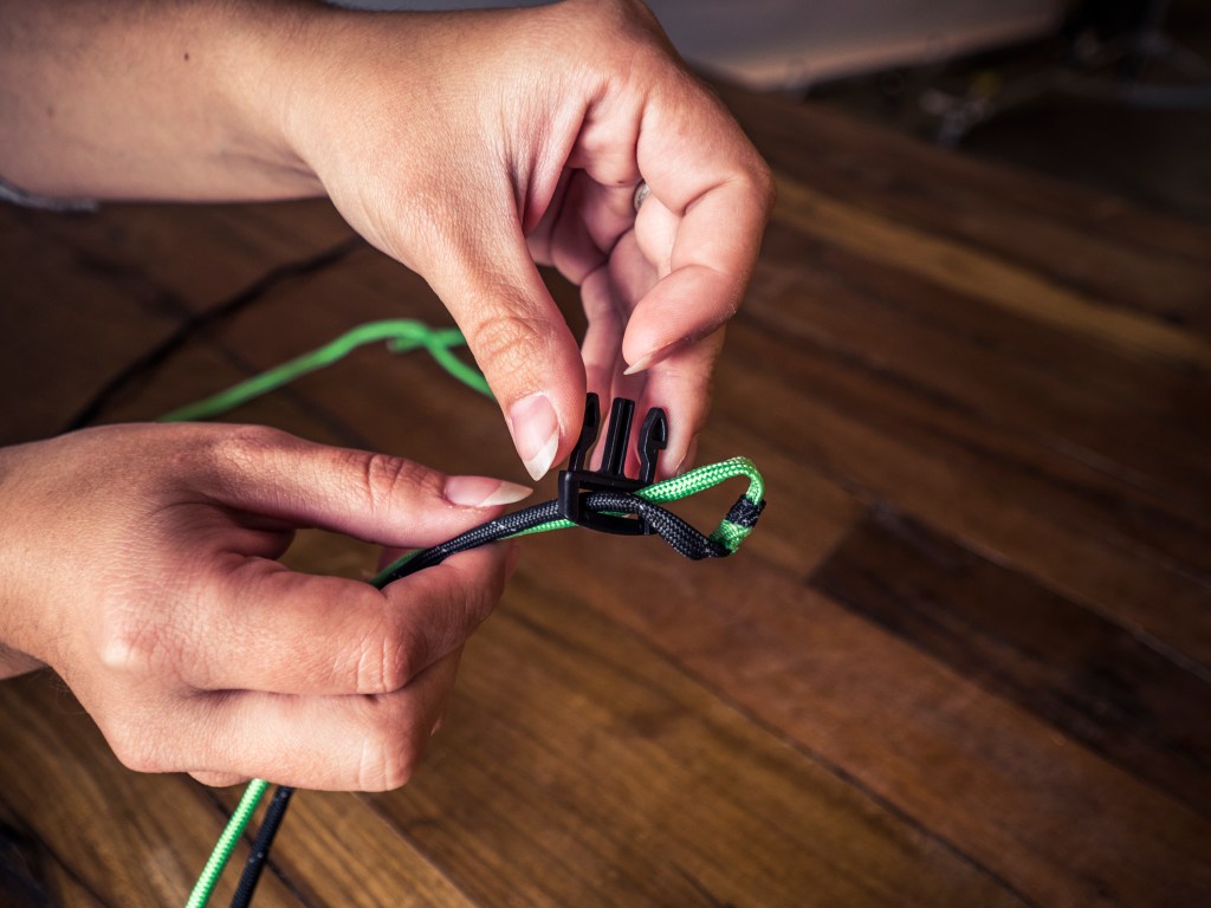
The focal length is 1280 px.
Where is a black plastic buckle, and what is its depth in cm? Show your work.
Location: (610, 465)
Edge pixels: (588, 526), (634, 401)
Size in pixels = sqrt((634 - 588)**2 + (526 - 401)**2) = 133 px
Physical size ~ 2.8 cm
Depth = focal length * physical size / size in pixels = 1280 * 2.8 / 133 = 26.9 cm
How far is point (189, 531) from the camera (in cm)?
24.2
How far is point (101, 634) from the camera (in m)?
0.23
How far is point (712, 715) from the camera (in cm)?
29.7
